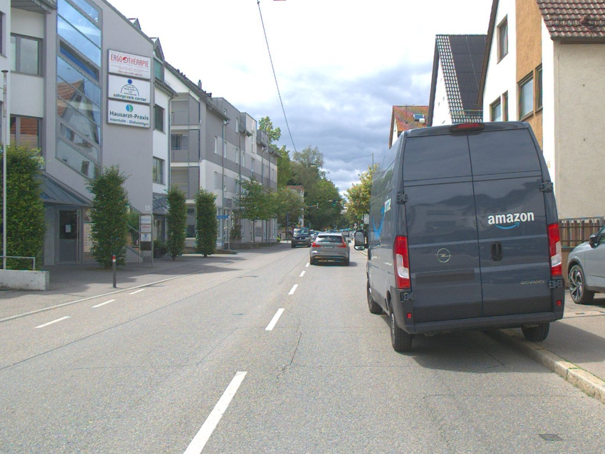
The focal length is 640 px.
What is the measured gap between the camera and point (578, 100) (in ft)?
65.3

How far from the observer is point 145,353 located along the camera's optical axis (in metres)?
8.44

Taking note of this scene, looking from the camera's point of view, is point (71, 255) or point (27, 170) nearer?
point (27, 170)

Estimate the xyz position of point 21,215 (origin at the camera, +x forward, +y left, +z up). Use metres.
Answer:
(19.14, 8.22, 0.32)

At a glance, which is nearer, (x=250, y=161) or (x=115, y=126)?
(x=115, y=126)

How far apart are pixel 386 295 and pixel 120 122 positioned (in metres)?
22.8

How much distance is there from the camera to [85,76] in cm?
2851

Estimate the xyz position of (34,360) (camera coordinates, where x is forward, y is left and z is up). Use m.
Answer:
(8.44, 3.45, -1.64)

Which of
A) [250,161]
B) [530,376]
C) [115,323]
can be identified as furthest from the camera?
[250,161]

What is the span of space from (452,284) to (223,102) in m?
52.3

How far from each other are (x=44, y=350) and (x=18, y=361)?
769mm

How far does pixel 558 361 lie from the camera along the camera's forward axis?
6.99m

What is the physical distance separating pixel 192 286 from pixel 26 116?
12511 millimetres

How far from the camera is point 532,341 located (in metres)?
8.20

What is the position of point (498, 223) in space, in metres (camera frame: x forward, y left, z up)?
(7.34, -2.29, 0.04)

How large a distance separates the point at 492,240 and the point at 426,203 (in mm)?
878

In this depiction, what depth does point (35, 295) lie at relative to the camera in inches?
651

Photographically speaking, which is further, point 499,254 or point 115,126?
point 115,126

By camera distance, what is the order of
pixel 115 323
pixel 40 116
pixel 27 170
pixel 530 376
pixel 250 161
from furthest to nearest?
pixel 250 161
pixel 40 116
pixel 27 170
pixel 115 323
pixel 530 376

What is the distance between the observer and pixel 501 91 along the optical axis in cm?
2614

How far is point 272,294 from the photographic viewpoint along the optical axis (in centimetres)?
1650

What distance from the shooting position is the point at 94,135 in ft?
106

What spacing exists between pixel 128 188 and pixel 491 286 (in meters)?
24.7
